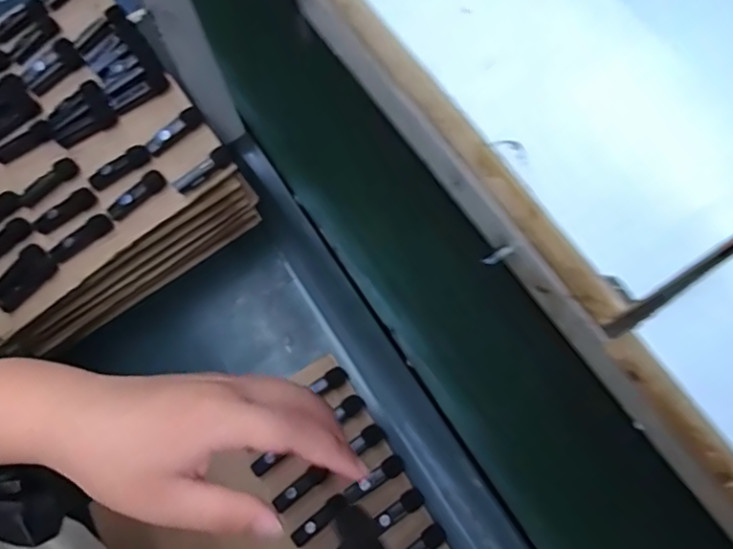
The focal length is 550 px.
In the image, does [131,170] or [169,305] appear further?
[169,305]

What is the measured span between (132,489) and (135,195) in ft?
1.176

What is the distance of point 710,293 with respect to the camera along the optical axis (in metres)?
0.159

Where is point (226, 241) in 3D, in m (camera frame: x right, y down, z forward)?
(-0.167, -0.039, 0.654)

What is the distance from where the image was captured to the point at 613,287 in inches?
6.11

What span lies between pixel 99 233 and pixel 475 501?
46.1 cm

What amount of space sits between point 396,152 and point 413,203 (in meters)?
0.058

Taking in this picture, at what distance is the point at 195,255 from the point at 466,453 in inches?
14.84

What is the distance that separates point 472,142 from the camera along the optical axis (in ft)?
0.576

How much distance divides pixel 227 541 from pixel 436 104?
1.630 ft

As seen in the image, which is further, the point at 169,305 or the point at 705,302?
the point at 169,305

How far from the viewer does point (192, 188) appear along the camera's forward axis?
544 mm

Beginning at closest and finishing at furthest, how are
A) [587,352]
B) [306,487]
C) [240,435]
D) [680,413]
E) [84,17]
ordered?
[680,413] < [587,352] < [240,435] < [306,487] < [84,17]

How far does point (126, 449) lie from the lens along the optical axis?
10.25 inches

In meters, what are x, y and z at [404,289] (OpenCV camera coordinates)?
(0.043, 0.017, 0.622)

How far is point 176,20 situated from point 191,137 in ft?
0.361

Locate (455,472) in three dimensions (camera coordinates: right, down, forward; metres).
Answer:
(0.092, 0.205, 0.569)

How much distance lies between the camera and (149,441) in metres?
0.259

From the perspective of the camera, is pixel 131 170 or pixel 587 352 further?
pixel 131 170

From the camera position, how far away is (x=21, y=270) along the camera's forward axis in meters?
0.536

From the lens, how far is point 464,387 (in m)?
0.594

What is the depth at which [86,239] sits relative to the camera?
54.4 cm

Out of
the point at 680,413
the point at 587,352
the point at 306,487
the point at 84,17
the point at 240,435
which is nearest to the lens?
the point at 680,413
